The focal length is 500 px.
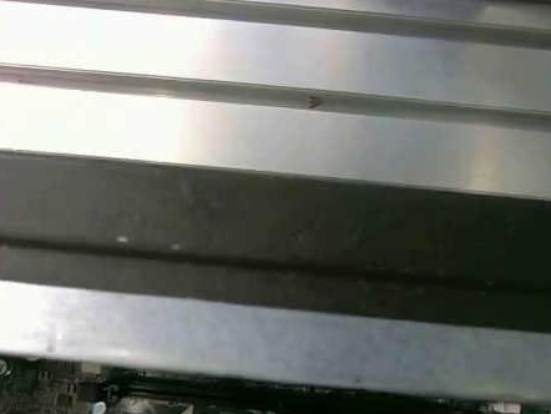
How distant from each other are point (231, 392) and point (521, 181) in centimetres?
15.4

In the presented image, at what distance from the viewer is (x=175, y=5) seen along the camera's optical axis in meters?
0.239

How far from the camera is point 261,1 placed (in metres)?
0.234

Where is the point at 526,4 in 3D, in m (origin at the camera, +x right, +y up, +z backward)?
(0.118, 0.095, -0.235)

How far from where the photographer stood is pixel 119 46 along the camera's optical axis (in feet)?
0.758

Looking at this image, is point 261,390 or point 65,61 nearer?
point 261,390

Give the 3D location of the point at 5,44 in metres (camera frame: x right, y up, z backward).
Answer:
(-0.123, 0.074, -0.230)

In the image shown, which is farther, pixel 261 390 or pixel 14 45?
pixel 14 45

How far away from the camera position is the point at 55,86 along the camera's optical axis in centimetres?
22.9

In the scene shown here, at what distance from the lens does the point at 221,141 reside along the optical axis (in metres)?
0.224

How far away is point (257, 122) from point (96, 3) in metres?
0.096

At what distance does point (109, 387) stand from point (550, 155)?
209 millimetres

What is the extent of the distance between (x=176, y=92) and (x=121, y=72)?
0.026 meters

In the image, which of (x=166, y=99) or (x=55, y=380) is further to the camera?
(x=166, y=99)

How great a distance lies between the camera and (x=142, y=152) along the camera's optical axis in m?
0.222

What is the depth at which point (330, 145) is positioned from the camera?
22.4 cm

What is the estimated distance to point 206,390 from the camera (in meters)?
0.185

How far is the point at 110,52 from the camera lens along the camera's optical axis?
0.230m

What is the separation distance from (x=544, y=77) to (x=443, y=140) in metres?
0.057

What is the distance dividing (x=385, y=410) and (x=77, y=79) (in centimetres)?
19.5

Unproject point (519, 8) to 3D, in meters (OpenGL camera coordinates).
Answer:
(0.115, 0.093, -0.234)
